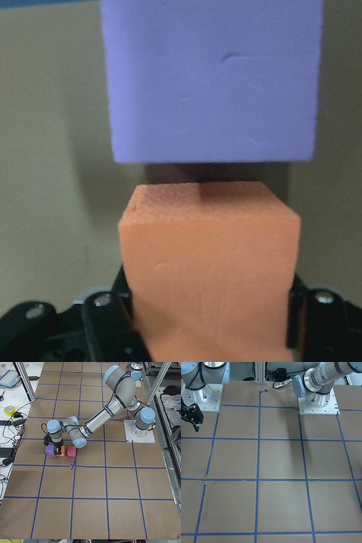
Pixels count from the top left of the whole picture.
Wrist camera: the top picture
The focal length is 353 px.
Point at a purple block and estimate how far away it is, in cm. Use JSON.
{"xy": [211, 79], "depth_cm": 9.8}
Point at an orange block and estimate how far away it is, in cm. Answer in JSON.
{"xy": [211, 264], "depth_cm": 11.1}
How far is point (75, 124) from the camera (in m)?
0.17
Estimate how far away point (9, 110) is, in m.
0.16
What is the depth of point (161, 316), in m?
0.12
